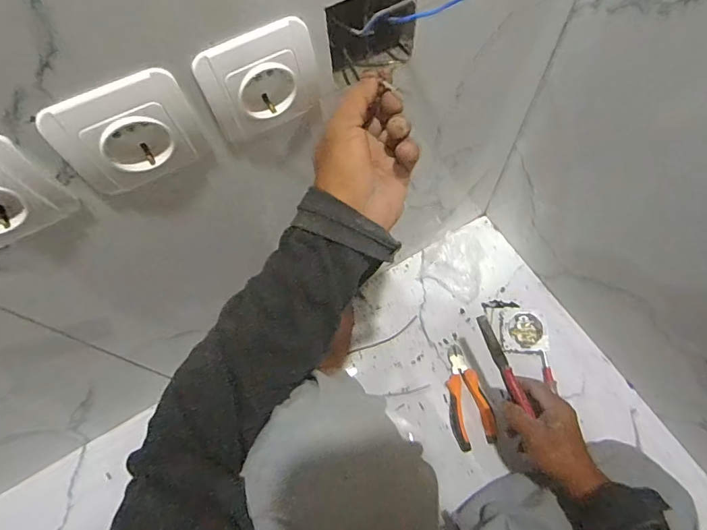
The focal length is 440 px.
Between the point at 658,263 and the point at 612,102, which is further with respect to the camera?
the point at 658,263

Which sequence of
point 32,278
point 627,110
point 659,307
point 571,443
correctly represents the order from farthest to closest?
point 659,307 → point 571,443 → point 627,110 → point 32,278

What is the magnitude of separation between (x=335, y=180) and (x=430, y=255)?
0.464m

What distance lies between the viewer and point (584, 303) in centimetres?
66.7

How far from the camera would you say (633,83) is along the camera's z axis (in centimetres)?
41.0

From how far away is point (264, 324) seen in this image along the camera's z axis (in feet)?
1.092

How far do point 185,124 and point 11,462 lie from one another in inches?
29.61

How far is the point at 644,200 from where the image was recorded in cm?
46.2

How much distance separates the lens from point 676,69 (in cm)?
36.9

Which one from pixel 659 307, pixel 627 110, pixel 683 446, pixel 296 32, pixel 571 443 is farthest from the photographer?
pixel 683 446

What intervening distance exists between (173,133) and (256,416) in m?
0.199

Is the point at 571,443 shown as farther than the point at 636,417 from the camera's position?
No

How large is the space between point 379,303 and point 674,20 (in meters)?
0.537

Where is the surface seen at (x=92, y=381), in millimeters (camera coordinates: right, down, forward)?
(-305, 138, 551)

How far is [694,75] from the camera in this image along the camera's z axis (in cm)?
35.8

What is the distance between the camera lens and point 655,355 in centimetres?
57.2

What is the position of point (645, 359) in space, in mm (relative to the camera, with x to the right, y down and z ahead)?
(426, 139, 598)

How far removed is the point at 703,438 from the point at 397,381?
1.456 feet

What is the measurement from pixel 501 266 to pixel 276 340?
0.543 metres

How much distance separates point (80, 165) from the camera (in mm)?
290

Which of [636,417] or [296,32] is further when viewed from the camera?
[636,417]

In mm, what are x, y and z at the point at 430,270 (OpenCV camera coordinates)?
(139, 10, 761)

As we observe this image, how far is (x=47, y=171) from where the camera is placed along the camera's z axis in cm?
28.9
